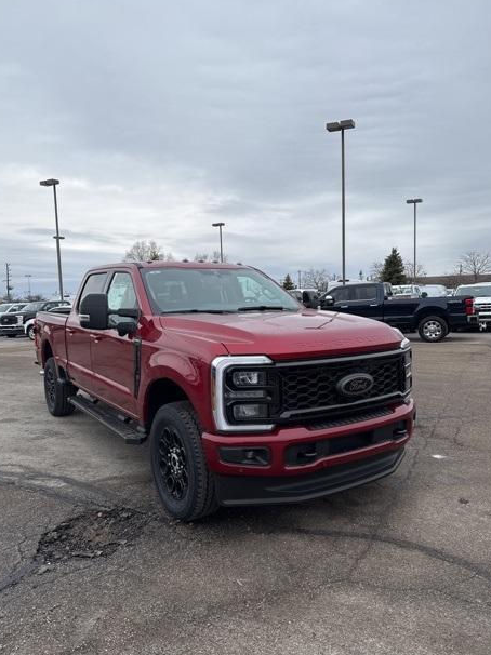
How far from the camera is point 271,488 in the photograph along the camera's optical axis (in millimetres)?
3228

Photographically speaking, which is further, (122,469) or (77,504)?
(122,469)

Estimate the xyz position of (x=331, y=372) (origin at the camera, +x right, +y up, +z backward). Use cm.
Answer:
(56, -29, -339)

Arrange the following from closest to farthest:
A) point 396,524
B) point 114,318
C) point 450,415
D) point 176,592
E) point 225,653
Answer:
point 225,653 < point 176,592 < point 396,524 < point 114,318 < point 450,415

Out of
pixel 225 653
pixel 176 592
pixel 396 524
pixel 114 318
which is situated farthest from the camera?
pixel 114 318

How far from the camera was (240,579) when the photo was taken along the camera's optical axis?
2.98m

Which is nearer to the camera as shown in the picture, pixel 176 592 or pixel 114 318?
pixel 176 592

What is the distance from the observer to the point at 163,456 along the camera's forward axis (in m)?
3.90

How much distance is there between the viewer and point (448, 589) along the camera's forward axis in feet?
9.28

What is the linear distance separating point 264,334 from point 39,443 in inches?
150

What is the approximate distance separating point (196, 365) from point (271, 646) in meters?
1.63

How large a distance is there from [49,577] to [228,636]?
1.21m

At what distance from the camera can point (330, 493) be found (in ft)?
11.0

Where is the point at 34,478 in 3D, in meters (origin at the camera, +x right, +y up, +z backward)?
(-1.93, -1.38, -4.77)

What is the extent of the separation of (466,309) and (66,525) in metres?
14.0

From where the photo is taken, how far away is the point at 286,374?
324 cm

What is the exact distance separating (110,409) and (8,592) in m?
2.56

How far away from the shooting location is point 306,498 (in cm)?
325

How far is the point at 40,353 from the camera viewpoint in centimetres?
777

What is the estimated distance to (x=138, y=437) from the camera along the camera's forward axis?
427 centimetres

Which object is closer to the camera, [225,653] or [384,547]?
[225,653]

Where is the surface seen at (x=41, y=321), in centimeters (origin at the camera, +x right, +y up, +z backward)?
(-301, 9, -774)

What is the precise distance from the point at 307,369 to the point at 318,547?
3.76 ft
